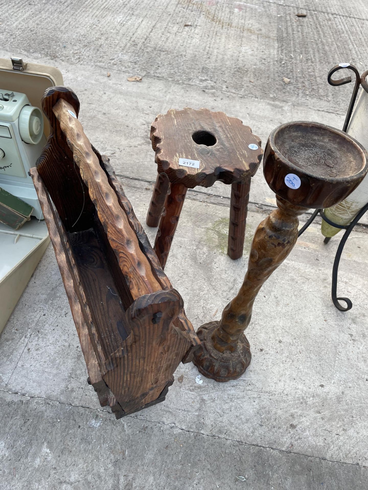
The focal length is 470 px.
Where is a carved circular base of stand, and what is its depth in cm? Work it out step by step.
Position in the image: (220, 359)
Opposite edges: (196, 334), (244, 372)
Apparent size = √((244 − 196)² + (372 − 334)²) = 61 px
Actual size ≈ 16.0 cm
Distance from the camera = focal length × actual size / apparent size = 470 × 16.0 / 61 = 123.3 cm
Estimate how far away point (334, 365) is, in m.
1.315
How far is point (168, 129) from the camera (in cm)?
125.2
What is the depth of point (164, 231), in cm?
129.3
